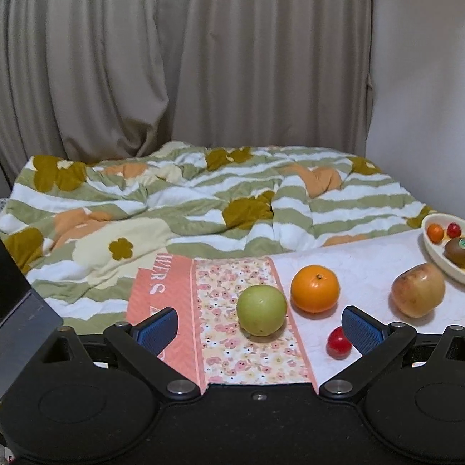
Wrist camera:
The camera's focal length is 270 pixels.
How much jaw opening does the green apple require?
=> 5.4 cm
What is the distance between the camera and the green apple?
=> 26.7 cm
Any idea how far the big orange seen at (315, 288) is from the green apple seen at (261, 310)?
=> 6.7 cm
